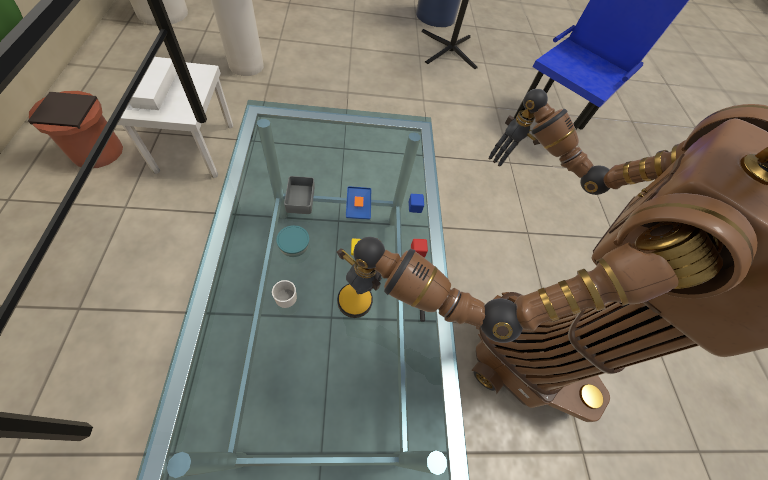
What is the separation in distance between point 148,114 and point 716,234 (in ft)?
7.340

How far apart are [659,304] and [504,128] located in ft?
7.146

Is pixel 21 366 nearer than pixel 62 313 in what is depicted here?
Yes

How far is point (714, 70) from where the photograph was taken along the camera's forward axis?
3.623 m

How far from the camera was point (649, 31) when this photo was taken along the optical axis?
7.321ft

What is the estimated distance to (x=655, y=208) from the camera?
670 millimetres

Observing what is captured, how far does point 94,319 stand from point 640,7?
3.511 meters

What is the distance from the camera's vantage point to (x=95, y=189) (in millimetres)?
2046

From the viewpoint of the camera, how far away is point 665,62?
141.19 inches

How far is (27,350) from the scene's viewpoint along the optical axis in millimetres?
1585

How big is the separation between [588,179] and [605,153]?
1934 mm

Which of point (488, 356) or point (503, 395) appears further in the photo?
point (503, 395)

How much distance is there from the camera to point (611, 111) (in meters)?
3.045

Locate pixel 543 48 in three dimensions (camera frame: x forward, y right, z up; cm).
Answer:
(343.9, 154.6, 185.6)

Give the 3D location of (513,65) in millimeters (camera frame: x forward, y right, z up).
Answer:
(3225, 1177, 1586)

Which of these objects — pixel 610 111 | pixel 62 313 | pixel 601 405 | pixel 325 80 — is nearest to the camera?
pixel 601 405

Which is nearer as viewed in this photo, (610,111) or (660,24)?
(660,24)

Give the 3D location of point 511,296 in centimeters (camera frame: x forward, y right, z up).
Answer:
(170.9, 61.4, -27.2)

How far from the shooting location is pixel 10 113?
2.137m

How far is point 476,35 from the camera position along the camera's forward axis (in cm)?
341.3

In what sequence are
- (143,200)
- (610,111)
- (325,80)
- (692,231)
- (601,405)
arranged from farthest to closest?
(610,111) > (325,80) > (143,200) > (601,405) > (692,231)

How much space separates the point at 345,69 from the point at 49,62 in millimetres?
2012

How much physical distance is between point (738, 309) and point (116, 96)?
10.778 feet
